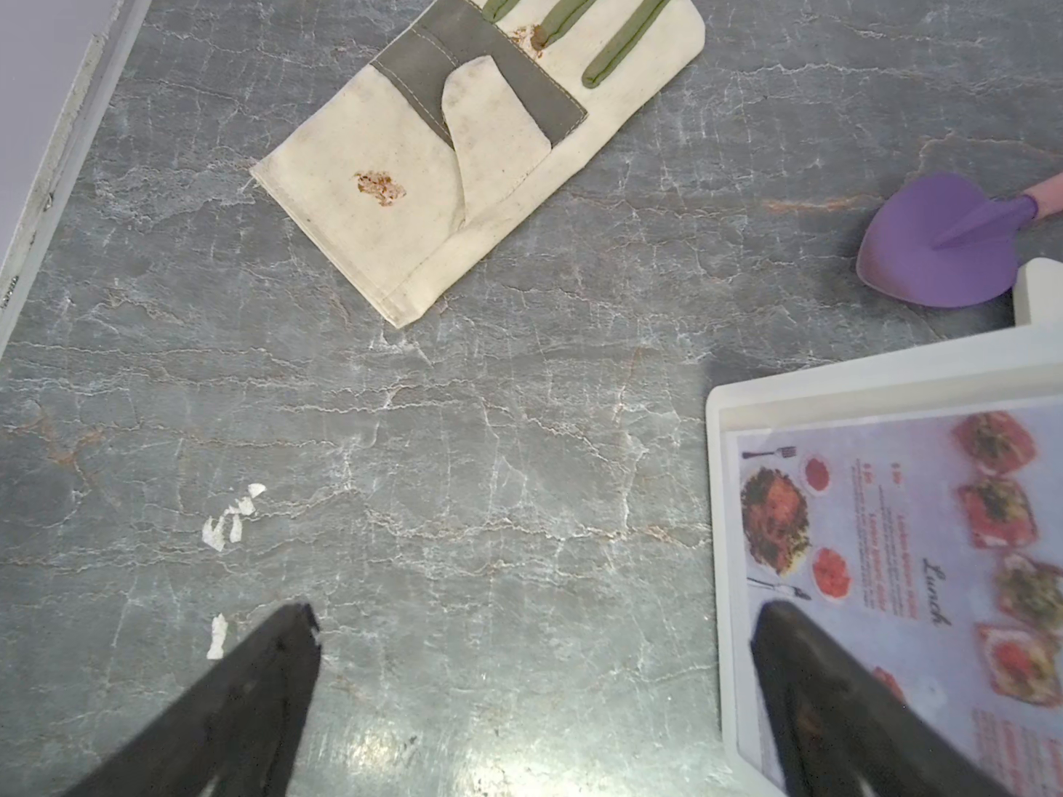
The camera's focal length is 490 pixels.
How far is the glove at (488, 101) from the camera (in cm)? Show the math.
True size: about 13.3 cm
Edges: (412, 23), (565, 180)
Size in the image = sqrt((565 - 412)^2 + (180 - 23)^2) = 219 px
Depth = focal length * true size / size in the image = 490 * 13.3 / 219 = 29.8 cm
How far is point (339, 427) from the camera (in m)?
0.26
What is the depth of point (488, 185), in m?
0.28
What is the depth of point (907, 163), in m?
0.29
